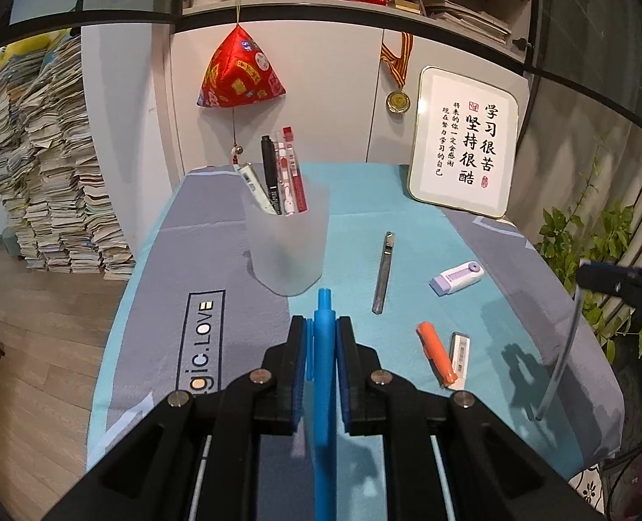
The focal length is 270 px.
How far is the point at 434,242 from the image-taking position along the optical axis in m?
0.338

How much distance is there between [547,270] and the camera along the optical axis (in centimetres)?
31.0

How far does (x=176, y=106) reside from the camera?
534 mm

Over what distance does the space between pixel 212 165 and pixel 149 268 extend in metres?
0.494

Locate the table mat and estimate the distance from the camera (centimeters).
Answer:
(156, 330), 21.2 centimeters

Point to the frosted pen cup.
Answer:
(286, 238)

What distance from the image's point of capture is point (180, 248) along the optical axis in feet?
0.974

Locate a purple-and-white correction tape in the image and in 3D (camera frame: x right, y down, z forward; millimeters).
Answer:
(456,279), at (149, 21, 270)

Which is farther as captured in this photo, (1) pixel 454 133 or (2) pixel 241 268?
(1) pixel 454 133

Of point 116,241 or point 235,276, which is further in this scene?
point 116,241

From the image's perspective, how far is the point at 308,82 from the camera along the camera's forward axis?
548mm

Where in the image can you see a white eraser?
(460,357)

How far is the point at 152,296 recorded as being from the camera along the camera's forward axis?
241 mm

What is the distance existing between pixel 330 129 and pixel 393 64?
0.243 m

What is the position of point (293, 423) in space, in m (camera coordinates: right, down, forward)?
(-0.008, 0.045, 0.064)

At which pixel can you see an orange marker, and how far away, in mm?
(437,360), 201 mm

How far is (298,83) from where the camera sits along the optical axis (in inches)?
21.51

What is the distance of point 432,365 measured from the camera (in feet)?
0.686

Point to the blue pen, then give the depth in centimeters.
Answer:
(324, 392), 10.6 centimeters

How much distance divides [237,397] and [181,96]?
719mm

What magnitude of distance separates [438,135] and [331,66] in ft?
1.126

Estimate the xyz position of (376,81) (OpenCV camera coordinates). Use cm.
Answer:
(13.8, -44.8, 55.8)
